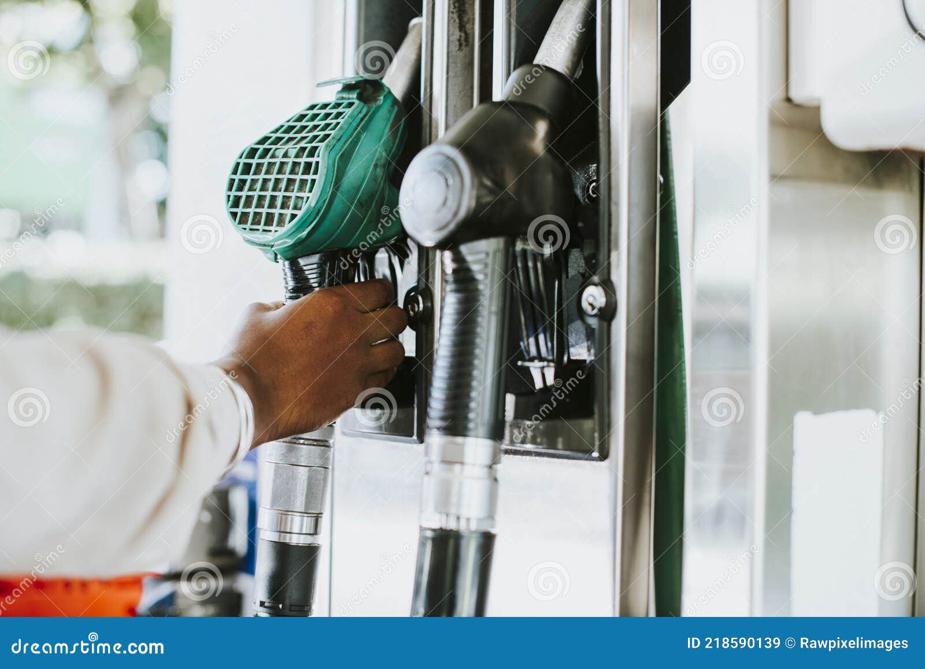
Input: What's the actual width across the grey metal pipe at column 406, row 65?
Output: Around 2.1 cm.
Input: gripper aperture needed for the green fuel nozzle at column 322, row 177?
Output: Around 10.7 cm.
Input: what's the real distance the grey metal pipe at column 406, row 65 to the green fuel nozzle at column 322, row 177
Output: Around 15.8 cm.
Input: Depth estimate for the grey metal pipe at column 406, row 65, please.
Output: Around 93.4 cm.
